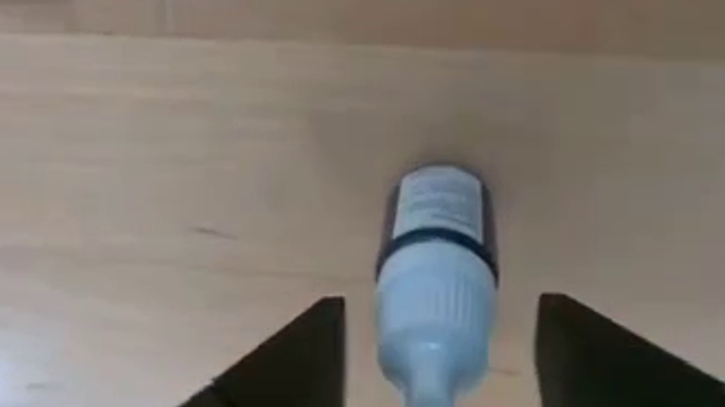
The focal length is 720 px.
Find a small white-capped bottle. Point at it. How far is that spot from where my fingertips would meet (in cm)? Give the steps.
Where the fingertips would meet: pixel (419, 327), depth ≈ 11.0 cm
Small white-capped bottle: pixel (438, 262), depth ≈ 9.9 cm
Ahead = object depth − fingertip depth = 9.9 − 11.0 = -1.1 cm
Right of the fingertips ≈ 0.2 cm
Down from the fingertips ≈ -1.1 cm
Total distance = √(ahead² + right² + down²) = √((-1.1)² + 0.2² + (-1.1)²) = 1.6 cm
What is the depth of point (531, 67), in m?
0.115
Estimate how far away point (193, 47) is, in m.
0.120
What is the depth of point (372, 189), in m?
0.130
